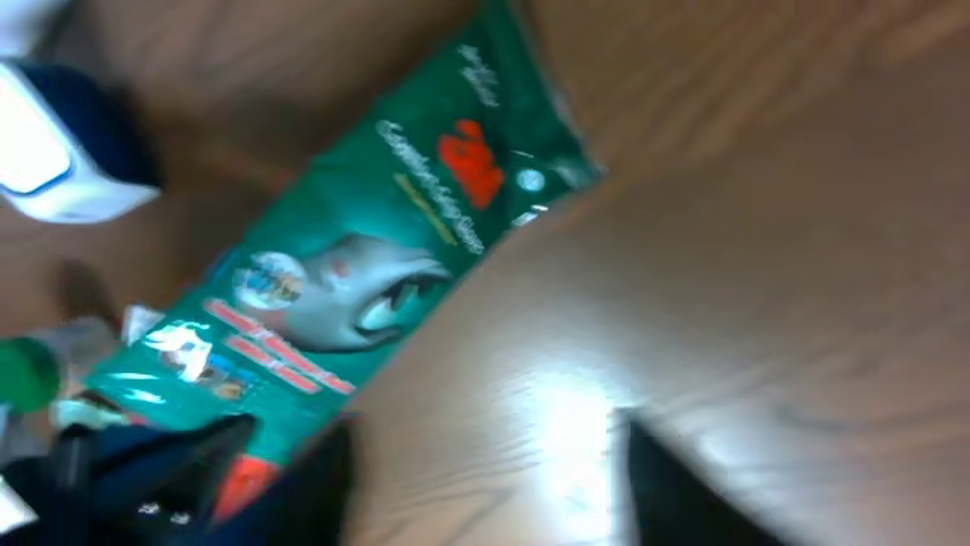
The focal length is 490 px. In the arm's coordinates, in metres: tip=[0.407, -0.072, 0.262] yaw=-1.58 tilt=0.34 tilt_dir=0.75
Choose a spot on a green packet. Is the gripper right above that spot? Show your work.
Green packet: at (349, 225)
Where the gripper would land: (571, 251)
Error right in the picture ≈ -0.106 m
Error up in the picture ≈ 0.027 m
Picture right, in the arm's axes = (cos(yaw), sin(yaw)) = (cos(-1.58), sin(-1.58)) = (-0.009, -1.000)
Picture up, in the arm's axes = (-sin(yaw), cos(yaw)) = (1.000, -0.009)
Move = error right * picture right + error up * picture up = -0.106 * (-0.009, -1.000) + 0.027 * (1.000, -0.009) = (0.028, 0.106) m
Goal = tip + move = (0.407, -0.072) + (0.028, 0.106) = (0.435, 0.034) m
Length of the move = sqrt(0.028^2 + 0.106^2) = 0.110 m
Lined up (within 0.02 m)? 0.110 >= 0.02, so no
